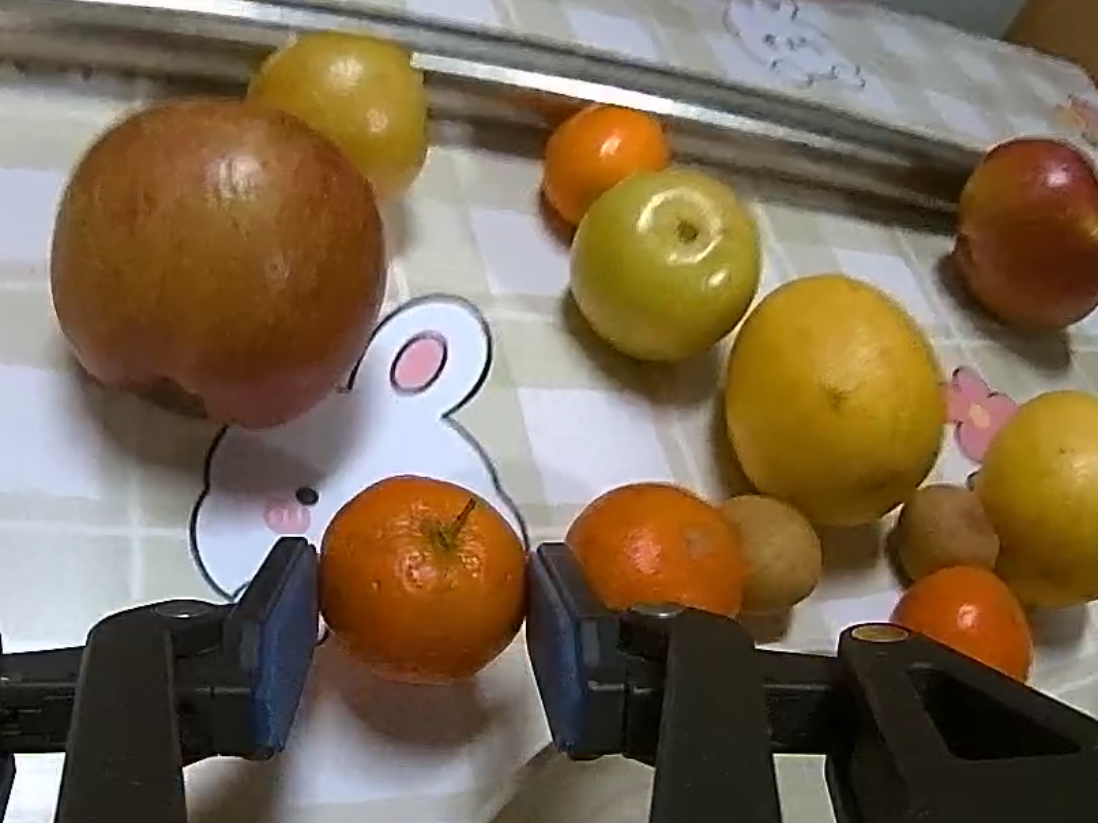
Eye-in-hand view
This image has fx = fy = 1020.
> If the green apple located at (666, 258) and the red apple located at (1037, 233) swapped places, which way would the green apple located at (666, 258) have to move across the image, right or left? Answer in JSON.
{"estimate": "right"}
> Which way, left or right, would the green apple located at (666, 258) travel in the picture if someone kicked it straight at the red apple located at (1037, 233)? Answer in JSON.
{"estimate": "right"}
